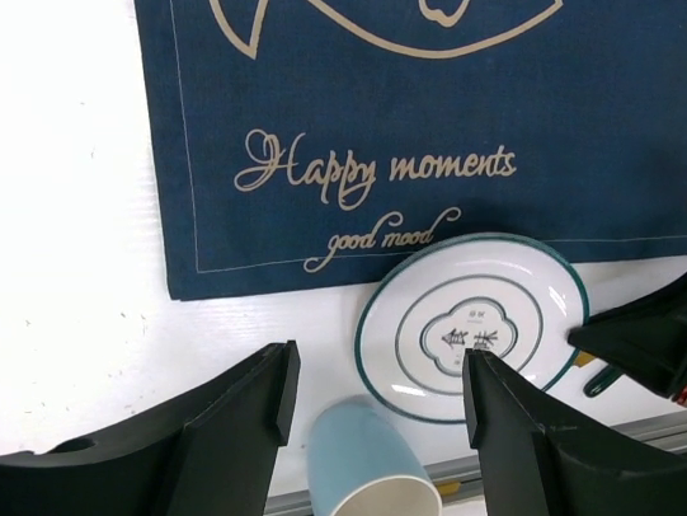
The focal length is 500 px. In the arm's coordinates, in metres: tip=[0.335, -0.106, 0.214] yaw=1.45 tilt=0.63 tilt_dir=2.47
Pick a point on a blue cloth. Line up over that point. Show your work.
Blue cloth: at (339, 131)
Spot straight below the gripper: (281, 225)
Error right in the image ≈ 0.040 m
Error up in the image ≈ 0.058 m
Image right, in the arm's axes = (cos(yaw), sin(yaw)) = (cos(1.45), sin(1.45)) = (0.121, 0.993)
Image up, in the arm's axes = (-sin(yaw), cos(yaw)) = (-0.993, 0.121)
Move = error right * image right + error up * image up = 0.040 * (0.121, 0.993) + 0.058 * (-0.993, 0.121) = (-0.053, 0.047) m
Target = tip + move = (0.335, -0.106) + (-0.053, 0.047) = (0.282, -0.059) m
Length of the move = sqrt((-0.053)^2 + 0.047^2) = 0.071 m
Already lined up (within 0.02 m)? 0.071 >= 0.02, so no
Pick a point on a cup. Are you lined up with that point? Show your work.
Cup: at (376, 501)
Spot straight below the gripper: (281, 225)
Error right in the image ≈ 0.046 m
Error up in the image ≈ -0.194 m
Image right, in the arm's axes = (cos(yaw), sin(yaw)) = (cos(1.45), sin(1.45)) = (0.121, 0.993)
Image up, in the arm's axes = (-sin(yaw), cos(yaw)) = (-0.993, 0.121)
Move = error right * image right + error up * image up = 0.046 * (0.121, 0.993) + (-0.194) * (-0.993, 0.121) = (0.198, 0.022) m
Target = tip + move = (0.335, -0.106) + (0.198, 0.022) = (0.533, -0.084) m
Length of the move = sqrt(0.198^2 + 0.022^2) = 0.199 m
Lined up (within 0.02 m)? 0.199 >= 0.02, so no
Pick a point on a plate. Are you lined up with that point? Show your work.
Plate: at (500, 294)
Spot straight below the gripper: (281, 225)
Error right in the image ≈ 0.152 m
Error up in the image ≈ -0.056 m
Image right, in the arm's axes = (cos(yaw), sin(yaw)) = (cos(1.45), sin(1.45)) = (0.121, 0.993)
Image up, in the arm's axes = (-sin(yaw), cos(yaw)) = (-0.993, 0.121)
Move = error right * image right + error up * image up = 0.152 * (0.121, 0.993) + (-0.056) * (-0.993, 0.121) = (0.074, 0.144) m
Target = tip + move = (0.335, -0.106) + (0.074, 0.144) = (0.409, 0.038) m
Length of the move = sqrt(0.074^2 + 0.144^2) = 0.162 m
Lined up (within 0.02 m)? 0.162 >= 0.02, so no
